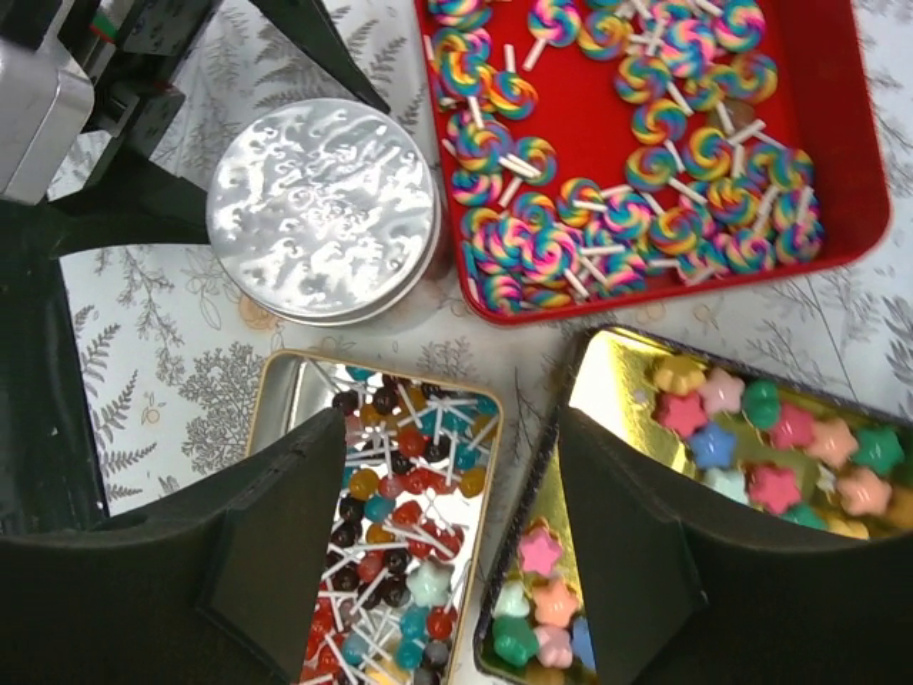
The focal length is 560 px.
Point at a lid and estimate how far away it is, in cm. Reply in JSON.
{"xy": [324, 221], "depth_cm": 20.3}
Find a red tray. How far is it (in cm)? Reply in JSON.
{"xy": [819, 110], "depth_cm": 26.5}
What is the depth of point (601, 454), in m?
0.107
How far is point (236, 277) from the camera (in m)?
0.201
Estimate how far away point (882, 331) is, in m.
0.284
